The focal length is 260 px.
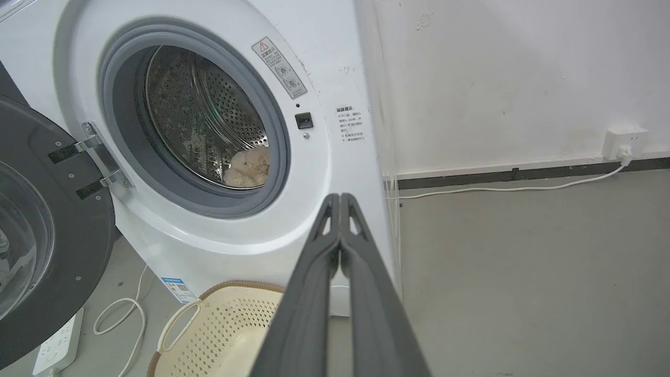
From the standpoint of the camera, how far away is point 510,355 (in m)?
0.466

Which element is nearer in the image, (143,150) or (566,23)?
(143,150)

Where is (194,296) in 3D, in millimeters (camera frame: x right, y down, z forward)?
(-366, 293, 677)

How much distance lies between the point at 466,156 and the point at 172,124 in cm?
86.0

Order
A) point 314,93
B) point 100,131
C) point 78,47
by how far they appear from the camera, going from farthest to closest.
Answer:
point 100,131 > point 78,47 > point 314,93

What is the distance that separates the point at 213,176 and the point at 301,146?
12.81 inches

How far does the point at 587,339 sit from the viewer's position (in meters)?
0.451

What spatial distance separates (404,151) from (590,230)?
551 mm

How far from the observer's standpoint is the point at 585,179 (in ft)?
2.561

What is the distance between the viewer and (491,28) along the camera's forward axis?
26.41 inches

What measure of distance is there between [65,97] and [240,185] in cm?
33.8

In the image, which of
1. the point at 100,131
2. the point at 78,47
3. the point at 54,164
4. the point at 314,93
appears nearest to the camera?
the point at 314,93

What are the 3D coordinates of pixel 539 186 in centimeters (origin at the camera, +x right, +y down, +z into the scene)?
(67.5, -0.1, 81.3)

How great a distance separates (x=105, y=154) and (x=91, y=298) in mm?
738

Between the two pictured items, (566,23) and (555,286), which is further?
(566,23)

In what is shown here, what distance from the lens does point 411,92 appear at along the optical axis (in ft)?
2.627

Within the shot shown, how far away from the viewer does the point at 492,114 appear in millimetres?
779

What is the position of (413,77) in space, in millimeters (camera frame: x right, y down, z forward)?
(249, -334, 778)

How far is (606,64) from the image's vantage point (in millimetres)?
649

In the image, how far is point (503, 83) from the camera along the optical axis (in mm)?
730

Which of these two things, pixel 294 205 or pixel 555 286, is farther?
pixel 555 286

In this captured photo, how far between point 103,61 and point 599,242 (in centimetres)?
109.0

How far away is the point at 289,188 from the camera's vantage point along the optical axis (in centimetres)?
43.3
